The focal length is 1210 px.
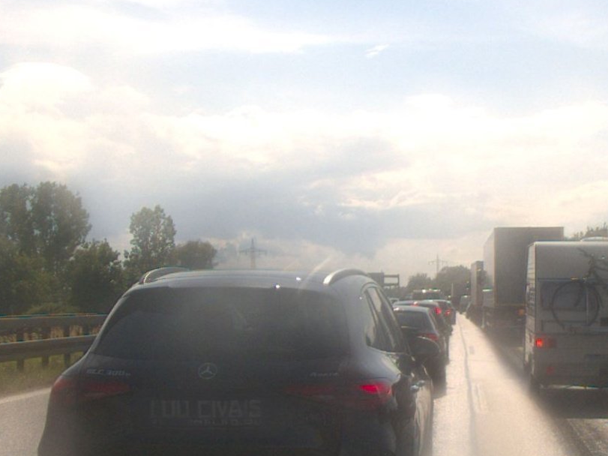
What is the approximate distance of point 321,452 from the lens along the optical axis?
17.6 feet

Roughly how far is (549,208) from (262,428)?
128ft

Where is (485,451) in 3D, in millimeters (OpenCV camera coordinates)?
(1848, 2166, 12163)

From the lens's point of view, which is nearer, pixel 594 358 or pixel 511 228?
pixel 594 358

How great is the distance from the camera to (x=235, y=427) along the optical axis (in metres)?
5.47

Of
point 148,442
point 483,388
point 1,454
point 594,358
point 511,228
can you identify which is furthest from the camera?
point 511,228

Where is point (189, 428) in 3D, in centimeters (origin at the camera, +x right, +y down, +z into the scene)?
(-52, 87, 554)

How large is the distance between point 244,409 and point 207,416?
0.18 metres

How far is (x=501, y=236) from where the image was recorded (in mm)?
43918

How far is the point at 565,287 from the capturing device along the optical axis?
17.5 m

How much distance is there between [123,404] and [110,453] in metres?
0.25

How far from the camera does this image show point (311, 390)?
544 cm

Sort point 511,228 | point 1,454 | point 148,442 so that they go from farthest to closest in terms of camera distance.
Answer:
point 511,228, point 1,454, point 148,442

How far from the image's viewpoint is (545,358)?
17.6 m

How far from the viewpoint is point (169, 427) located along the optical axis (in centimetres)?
544

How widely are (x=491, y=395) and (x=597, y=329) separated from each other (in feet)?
8.83

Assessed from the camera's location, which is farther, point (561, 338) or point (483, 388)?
point (483, 388)

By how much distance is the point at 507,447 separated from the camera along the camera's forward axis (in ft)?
41.1

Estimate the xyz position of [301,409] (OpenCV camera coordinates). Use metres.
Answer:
(-0.01, 0.78, 5.41)

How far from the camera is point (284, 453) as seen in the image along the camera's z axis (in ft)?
17.5

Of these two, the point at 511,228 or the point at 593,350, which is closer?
the point at 593,350

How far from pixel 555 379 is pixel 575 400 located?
1.46 ft

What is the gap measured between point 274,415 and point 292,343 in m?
0.33
